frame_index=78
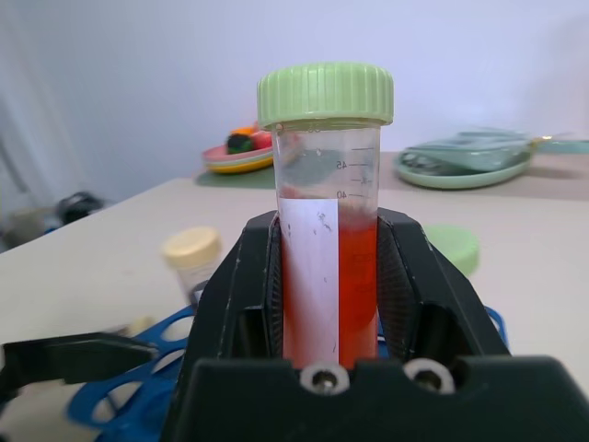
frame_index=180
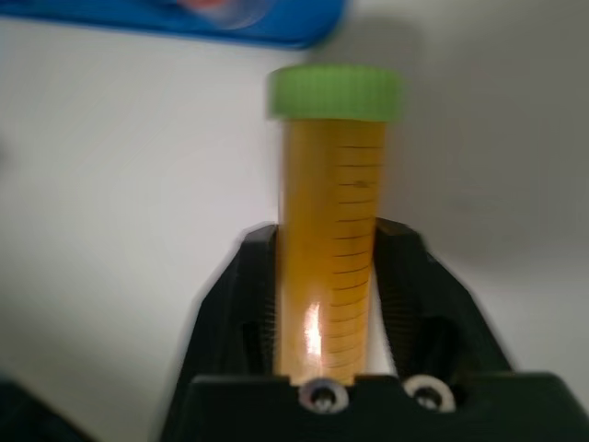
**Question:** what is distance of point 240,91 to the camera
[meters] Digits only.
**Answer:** 0.118

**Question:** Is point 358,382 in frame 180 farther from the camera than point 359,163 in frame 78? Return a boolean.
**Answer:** false

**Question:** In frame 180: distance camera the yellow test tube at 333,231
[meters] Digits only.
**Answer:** 0.091

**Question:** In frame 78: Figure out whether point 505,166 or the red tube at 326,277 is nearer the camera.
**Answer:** red tube at 326,277

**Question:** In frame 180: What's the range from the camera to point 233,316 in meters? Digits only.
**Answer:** 0.069

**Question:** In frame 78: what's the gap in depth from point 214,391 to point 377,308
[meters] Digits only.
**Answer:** 0.037

